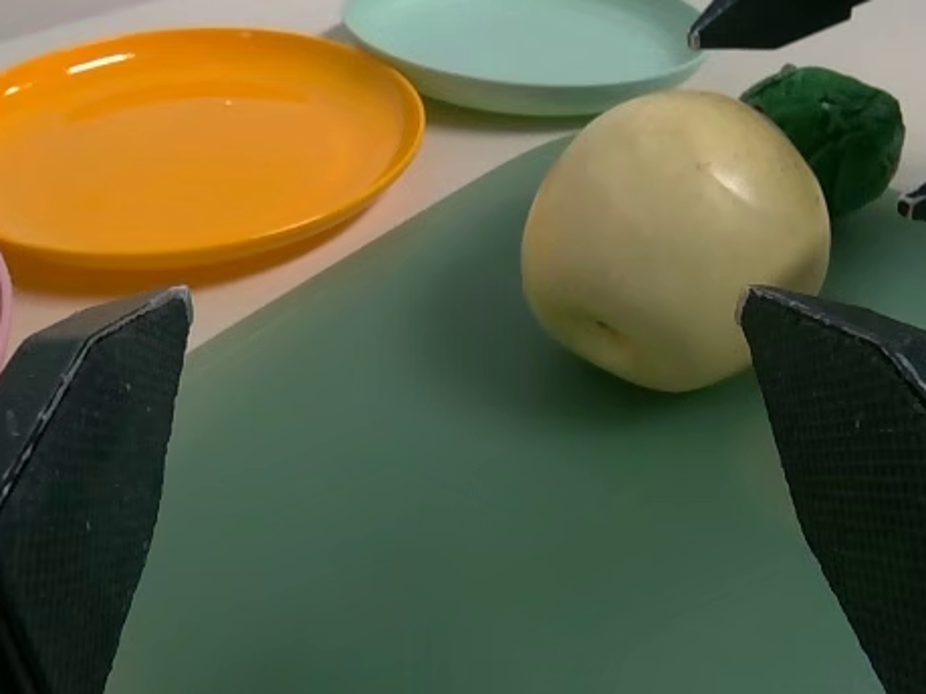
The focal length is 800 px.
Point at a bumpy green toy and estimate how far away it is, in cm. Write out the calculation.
Pixel: (830, 130)
Edges: (792, 65), (885, 187)
Span in pixels = √((885 − 792)² + (187 − 65)²) = 153 px
Actual span ≈ 5.1 cm
Depth = focal length × actual span ÷ span in pixels = 800 × 5.1 ÷ 153 = 26.7 cm
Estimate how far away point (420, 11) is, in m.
0.462
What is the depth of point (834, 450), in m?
0.080
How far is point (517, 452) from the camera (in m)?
0.194
